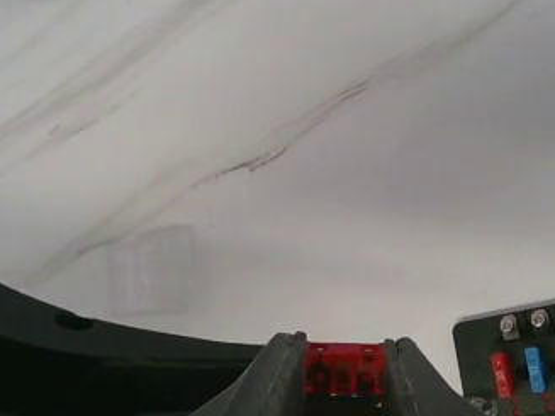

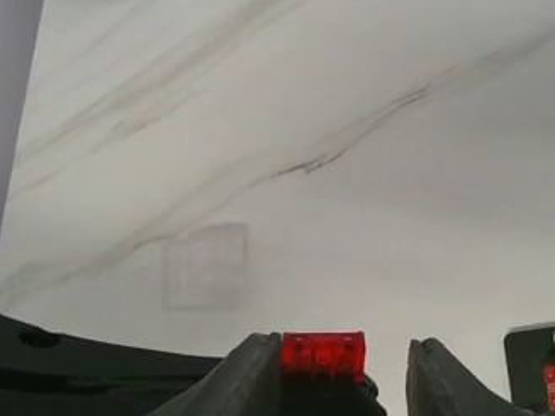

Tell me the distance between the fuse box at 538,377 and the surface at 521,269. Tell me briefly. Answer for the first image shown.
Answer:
About 59 millimeters.
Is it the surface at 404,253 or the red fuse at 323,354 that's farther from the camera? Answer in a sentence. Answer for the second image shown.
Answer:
That would be the surface at 404,253.
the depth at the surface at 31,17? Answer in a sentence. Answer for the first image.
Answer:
The depth is 611 millimeters.
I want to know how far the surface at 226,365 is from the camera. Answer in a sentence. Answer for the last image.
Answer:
The camera is 120 millimeters from the surface at 226,365.
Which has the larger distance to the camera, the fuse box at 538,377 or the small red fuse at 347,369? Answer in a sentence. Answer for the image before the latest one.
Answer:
The fuse box is further.
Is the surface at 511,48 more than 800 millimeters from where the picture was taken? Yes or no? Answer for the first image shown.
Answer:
no
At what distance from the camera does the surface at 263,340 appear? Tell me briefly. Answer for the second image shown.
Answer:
Depth: 139 millimeters.
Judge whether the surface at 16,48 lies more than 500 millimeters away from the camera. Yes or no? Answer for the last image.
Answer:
yes
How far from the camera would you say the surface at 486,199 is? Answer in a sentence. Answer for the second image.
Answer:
I'd say 338 millimeters.
